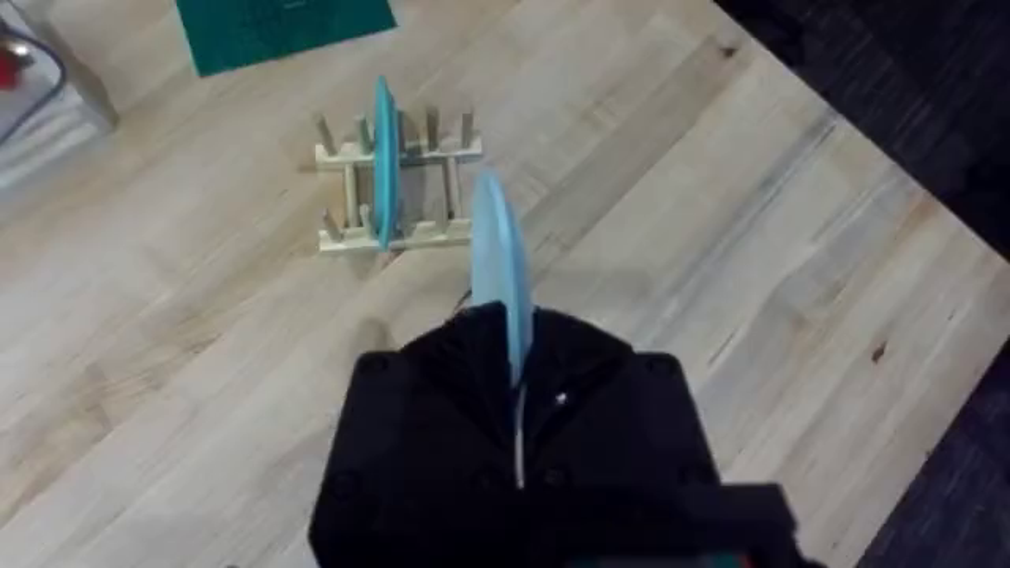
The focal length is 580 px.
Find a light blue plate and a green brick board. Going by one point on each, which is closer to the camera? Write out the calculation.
Light blue plate: pixel (387, 117), depth: about 33.9 cm
Green brick board: pixel (243, 32), depth: about 46.3 cm
Depths: 33.9 < 46.3
Closer: light blue plate
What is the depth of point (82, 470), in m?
0.381
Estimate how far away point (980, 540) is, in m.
1.329
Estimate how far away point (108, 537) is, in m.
0.374
